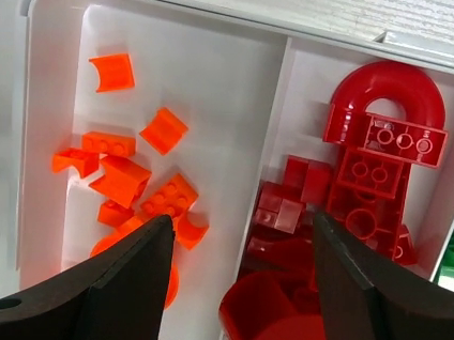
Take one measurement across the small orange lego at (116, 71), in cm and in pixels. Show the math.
Real size ≈ 1.6 cm
Opposite edges: (99, 75), (132, 69)
Apparent size = sqrt((132 - 99)^2 + (75 - 69)^2) = 34 px
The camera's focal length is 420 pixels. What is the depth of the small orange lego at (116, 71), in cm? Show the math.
Distance = focal length * real size / apparent size = 420 * 1.6 / 34 = 19.8 cm
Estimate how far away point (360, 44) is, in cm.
14.7
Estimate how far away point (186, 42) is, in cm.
19.3
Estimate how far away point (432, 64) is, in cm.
14.6
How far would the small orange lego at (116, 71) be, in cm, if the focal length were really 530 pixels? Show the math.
Distance = focal length * real size / apparent size = 530 * 1.6 / 34 = 24.9 cm
